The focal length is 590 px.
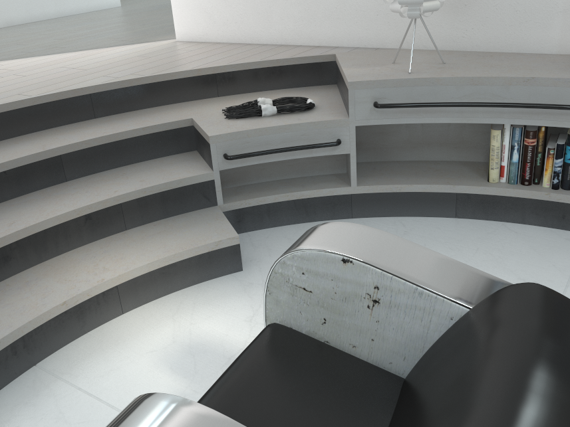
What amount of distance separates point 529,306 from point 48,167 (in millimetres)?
2251

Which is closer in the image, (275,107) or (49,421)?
(49,421)

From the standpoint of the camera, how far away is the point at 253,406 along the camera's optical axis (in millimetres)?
1244

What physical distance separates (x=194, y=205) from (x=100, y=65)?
4.43 ft

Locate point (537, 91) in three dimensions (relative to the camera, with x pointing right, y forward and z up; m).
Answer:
(1.07, 2.51, 0.52)

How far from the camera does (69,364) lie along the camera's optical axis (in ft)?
6.83

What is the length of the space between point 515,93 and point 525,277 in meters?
0.79

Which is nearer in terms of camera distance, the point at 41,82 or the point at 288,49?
the point at 41,82

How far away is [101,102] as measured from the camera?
306 cm

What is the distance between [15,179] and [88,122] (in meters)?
0.56

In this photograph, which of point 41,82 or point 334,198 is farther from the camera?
point 41,82

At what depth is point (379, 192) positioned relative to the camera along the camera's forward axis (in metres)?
2.89

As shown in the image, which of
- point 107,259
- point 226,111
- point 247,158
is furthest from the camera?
point 226,111

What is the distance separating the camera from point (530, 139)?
8.72 ft

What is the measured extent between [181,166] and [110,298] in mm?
797

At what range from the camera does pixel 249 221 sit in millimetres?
2886

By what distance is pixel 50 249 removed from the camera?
2.42m

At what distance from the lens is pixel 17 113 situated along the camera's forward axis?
9.30ft

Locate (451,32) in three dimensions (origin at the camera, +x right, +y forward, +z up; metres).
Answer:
(0.88, 3.09, 0.95)

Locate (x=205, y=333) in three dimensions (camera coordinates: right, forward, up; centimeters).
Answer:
(-30, 219, -44)

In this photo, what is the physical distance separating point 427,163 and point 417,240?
0.56 meters

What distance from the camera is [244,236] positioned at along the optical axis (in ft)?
9.40

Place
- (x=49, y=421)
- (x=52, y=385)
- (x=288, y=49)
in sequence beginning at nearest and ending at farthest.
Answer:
(x=49, y=421), (x=52, y=385), (x=288, y=49)
